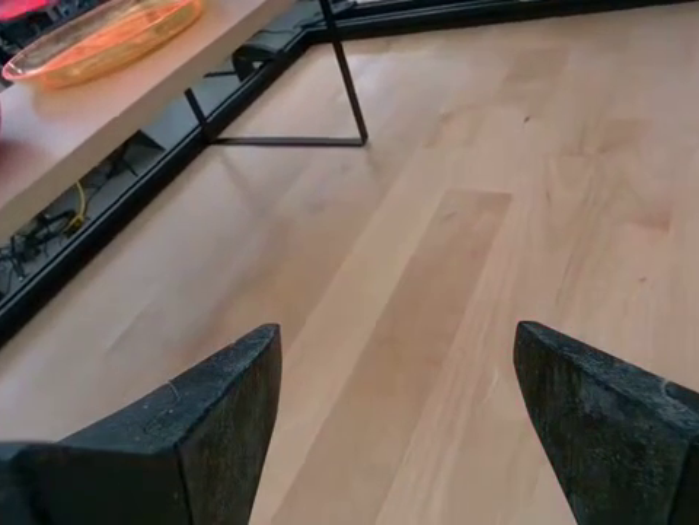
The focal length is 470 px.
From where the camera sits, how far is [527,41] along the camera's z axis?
1.535 ft

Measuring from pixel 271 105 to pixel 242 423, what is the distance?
0.52 m

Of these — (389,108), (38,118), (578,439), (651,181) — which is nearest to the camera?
(578,439)

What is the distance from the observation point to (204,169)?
48.5cm

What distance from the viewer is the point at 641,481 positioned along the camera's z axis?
0.07 metres

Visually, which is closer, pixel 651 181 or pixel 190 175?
pixel 651 181

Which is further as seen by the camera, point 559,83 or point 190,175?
point 190,175

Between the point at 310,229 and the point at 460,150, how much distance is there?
0.14 meters

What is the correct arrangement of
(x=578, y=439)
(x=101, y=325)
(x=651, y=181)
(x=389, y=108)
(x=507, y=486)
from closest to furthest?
1. (x=578, y=439)
2. (x=507, y=486)
3. (x=651, y=181)
4. (x=101, y=325)
5. (x=389, y=108)

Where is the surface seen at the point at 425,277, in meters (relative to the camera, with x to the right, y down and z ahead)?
(0.048, 0.010, 0.293)

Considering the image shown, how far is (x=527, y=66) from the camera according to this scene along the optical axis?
1.425ft

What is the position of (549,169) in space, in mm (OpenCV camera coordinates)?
(140, -65, 327)

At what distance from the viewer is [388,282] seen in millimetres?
301

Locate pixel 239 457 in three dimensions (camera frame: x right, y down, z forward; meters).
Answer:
(-0.019, 0.033, 0.080)

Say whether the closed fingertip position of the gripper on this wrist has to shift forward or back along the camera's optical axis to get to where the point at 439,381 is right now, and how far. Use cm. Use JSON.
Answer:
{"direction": "forward", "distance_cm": 13.2}

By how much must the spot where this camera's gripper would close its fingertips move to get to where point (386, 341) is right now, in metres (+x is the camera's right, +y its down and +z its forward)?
(0.010, 0.025, 0.159)

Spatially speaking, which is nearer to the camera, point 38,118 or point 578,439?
point 578,439

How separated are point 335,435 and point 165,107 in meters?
0.19

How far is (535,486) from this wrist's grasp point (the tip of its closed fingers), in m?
0.13

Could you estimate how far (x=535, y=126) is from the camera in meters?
0.37

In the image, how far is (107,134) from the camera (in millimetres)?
230

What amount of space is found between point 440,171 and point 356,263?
0.11 metres

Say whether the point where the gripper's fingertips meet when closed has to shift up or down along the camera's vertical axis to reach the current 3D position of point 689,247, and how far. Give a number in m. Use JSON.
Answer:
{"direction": "up", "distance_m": 0.029}

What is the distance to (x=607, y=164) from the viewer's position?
1.030 feet

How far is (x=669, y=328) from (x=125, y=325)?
34.4 cm

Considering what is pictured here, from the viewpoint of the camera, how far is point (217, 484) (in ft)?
0.23

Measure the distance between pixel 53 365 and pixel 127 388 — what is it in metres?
0.08
